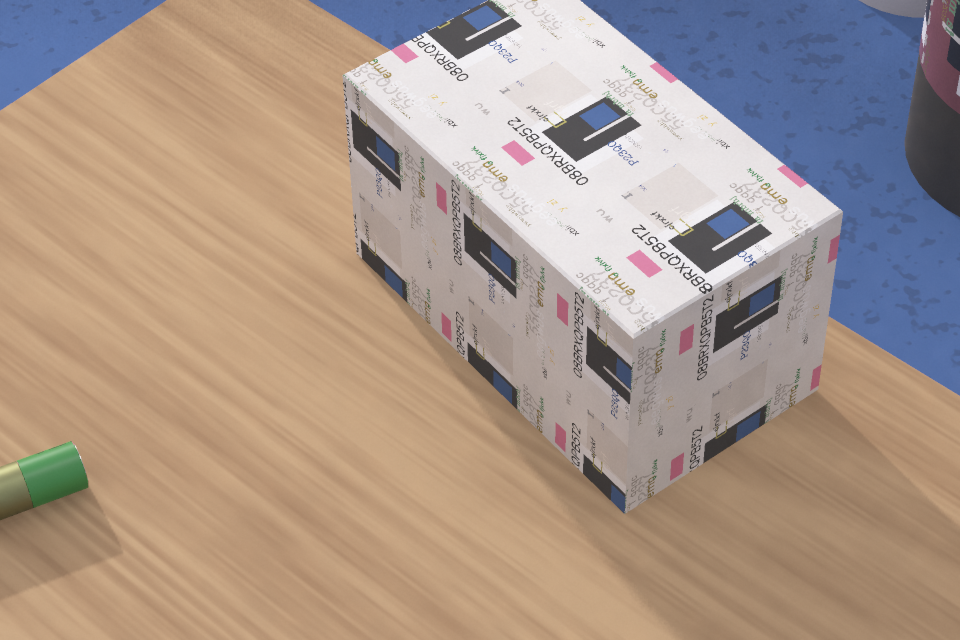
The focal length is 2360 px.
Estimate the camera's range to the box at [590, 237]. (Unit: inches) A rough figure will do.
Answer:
Depth: 25 inches.
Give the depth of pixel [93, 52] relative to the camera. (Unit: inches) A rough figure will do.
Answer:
Around 32 inches.
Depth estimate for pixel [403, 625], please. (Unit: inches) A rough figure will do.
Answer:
It's about 25 inches away.
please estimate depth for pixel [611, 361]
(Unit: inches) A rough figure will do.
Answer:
Looks like 25 inches.
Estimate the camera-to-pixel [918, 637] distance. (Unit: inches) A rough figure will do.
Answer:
It's 25 inches away.
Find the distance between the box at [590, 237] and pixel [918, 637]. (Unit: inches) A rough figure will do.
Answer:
Estimated: 6 inches.
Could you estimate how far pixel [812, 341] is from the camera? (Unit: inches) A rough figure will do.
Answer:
Depth: 27 inches.
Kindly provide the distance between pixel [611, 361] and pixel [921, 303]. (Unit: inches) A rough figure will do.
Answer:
Close to 5 inches.
